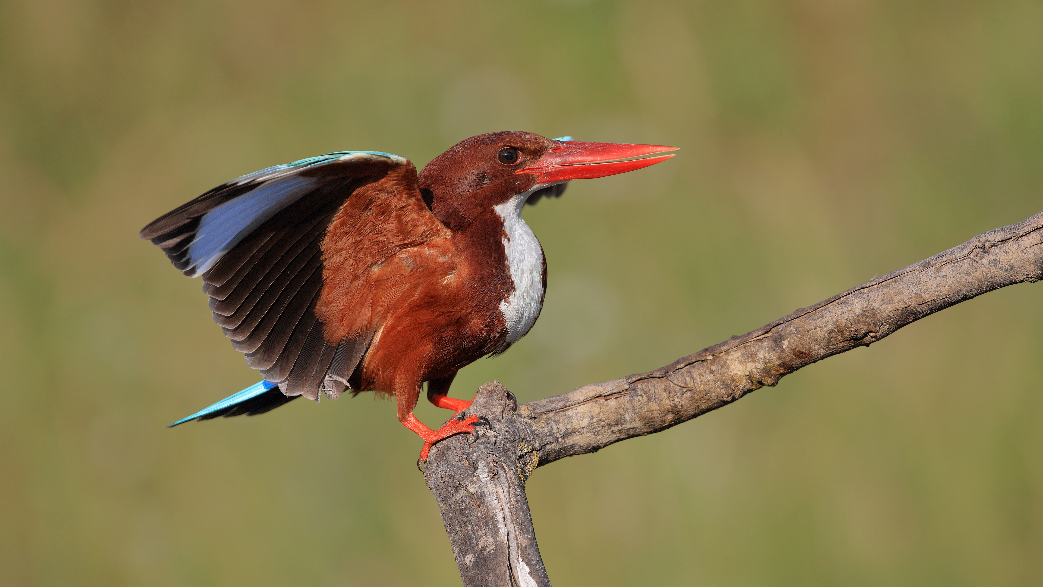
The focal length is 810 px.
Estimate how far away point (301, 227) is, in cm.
29.4
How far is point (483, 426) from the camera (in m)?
0.298
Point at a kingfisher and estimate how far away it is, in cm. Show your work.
Location: (378, 265)
Opposite edges: (215, 311), (670, 157)
Size in the image = sqrt((670 - 215)^2 + (311 - 157)^2) = 480 px
True size: about 18.0 cm
Depth = focal length * true size / size in the image = 810 * 18.0 / 480 = 30.4 cm
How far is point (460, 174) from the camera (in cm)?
31.4
